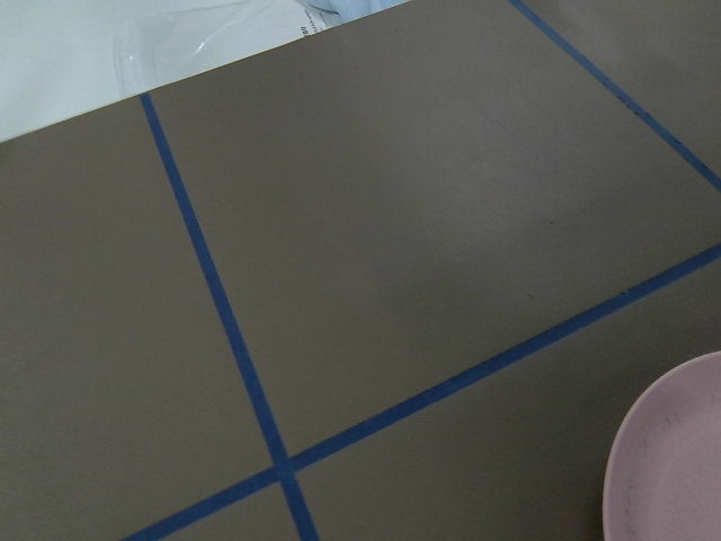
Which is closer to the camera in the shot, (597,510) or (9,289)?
(597,510)

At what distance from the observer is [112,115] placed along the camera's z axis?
0.496 m

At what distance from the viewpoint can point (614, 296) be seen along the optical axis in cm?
37.9

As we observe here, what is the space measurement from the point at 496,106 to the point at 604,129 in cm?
9.6

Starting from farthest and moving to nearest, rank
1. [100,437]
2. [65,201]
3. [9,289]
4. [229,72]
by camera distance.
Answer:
1. [229,72]
2. [65,201]
3. [9,289]
4. [100,437]

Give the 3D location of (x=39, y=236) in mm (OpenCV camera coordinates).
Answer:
(-263, -31, 428)

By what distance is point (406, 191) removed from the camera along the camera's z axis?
1.428ft

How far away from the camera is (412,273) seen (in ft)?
1.298

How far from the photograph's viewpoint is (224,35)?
707 mm

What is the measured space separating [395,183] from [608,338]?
202mm

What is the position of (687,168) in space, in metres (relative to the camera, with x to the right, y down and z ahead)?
(0.272, -0.087, 0.435)

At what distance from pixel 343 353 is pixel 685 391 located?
0.217 m

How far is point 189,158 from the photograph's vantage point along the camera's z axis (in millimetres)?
464

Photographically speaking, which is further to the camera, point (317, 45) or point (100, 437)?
point (317, 45)

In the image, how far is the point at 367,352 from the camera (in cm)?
36.5

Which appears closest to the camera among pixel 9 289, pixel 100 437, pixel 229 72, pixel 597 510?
pixel 597 510

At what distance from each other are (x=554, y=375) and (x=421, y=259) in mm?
125

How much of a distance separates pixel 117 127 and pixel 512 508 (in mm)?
455

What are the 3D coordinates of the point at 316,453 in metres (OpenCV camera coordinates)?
(-0.028, 0.114, 0.332)

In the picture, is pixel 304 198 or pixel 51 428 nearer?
pixel 51 428

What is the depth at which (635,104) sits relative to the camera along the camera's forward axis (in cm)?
47.4

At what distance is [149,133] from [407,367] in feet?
1.058

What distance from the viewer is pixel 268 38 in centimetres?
69.7
